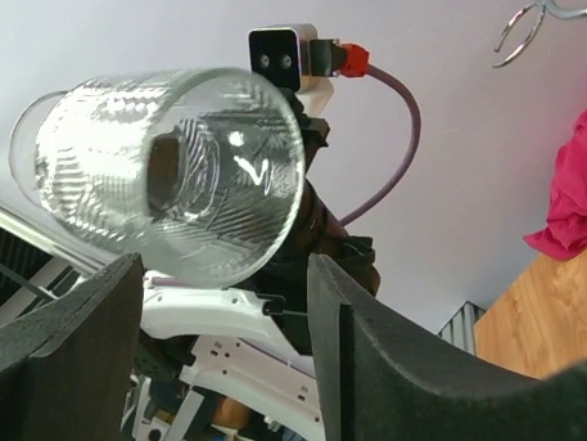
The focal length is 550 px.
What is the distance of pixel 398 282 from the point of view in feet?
2.930

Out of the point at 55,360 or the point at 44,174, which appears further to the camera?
the point at 44,174

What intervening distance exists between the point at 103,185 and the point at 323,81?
0.229 m

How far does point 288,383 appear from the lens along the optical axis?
24.11 inches

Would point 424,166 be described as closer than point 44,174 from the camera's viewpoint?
No

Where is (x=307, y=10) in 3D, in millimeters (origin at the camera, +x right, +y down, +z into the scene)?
(18, -277, 720)

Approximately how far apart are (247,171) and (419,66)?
2.006ft

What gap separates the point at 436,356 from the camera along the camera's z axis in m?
0.083

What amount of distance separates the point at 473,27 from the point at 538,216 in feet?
0.916

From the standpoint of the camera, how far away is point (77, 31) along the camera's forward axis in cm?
79.6

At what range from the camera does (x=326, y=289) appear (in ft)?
0.380

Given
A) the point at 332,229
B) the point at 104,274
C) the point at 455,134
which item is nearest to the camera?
the point at 104,274

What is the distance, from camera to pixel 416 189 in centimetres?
81.3

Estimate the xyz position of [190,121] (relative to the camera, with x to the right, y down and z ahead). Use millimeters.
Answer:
(-31, -30, 162)

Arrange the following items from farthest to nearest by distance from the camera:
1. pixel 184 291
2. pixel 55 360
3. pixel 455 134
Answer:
pixel 455 134 > pixel 184 291 > pixel 55 360

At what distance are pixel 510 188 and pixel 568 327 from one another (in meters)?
0.227

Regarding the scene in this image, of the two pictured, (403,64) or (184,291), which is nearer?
(184,291)

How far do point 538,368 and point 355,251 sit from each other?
344 mm

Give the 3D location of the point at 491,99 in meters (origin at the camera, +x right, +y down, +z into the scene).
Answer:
(0.254, -0.157, 0.731)

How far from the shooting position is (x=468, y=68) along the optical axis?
717mm

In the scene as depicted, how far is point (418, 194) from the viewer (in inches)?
32.09

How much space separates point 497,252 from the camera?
833 millimetres

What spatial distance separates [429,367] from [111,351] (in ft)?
0.208
